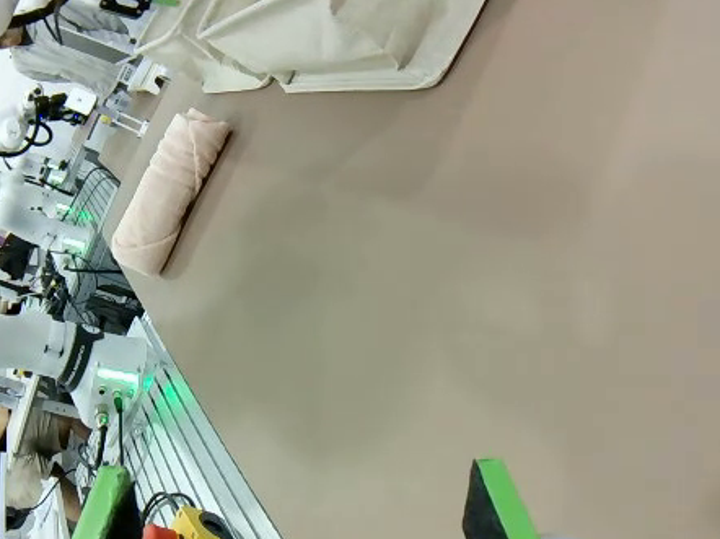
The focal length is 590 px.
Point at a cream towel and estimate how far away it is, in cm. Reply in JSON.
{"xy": [171, 192], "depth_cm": 70.0}
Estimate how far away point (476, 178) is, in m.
0.34
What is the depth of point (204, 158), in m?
0.70
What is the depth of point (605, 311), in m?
0.24
